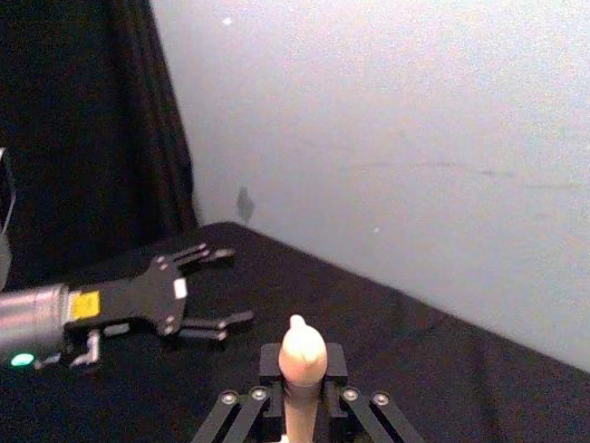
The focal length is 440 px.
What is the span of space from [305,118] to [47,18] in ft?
1.89

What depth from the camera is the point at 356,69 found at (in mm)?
520

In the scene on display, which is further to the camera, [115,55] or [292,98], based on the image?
[115,55]

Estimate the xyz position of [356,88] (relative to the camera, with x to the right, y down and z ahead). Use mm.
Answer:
(73, -160, 529)

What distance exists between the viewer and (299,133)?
64.0cm

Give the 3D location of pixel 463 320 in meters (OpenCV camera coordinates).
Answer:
(0.189, 0.112, 0.500)

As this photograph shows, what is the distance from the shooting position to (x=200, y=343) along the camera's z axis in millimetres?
347

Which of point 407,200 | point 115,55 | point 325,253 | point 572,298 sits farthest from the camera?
point 115,55

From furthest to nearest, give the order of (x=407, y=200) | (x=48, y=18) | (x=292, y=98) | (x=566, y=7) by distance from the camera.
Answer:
(x=48, y=18), (x=292, y=98), (x=407, y=200), (x=566, y=7)

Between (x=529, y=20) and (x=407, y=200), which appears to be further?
(x=407, y=200)

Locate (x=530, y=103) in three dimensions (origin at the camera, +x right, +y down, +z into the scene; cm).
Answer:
(20.3, -10.2, 38.2)

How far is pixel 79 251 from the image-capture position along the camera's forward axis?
0.95 m

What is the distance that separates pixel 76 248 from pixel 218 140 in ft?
1.34

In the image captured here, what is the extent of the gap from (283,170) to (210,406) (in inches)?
15.29

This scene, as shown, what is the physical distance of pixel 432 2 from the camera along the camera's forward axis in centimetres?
42.1

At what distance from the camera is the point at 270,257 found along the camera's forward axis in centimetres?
71.9

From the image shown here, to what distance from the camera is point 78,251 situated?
3.104 feet

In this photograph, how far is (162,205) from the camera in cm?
97.7

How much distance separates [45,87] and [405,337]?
2.640 ft

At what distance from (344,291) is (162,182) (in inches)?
21.50

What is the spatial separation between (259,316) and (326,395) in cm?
43.3

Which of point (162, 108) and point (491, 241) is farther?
point (162, 108)

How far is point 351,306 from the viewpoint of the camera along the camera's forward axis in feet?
1.82
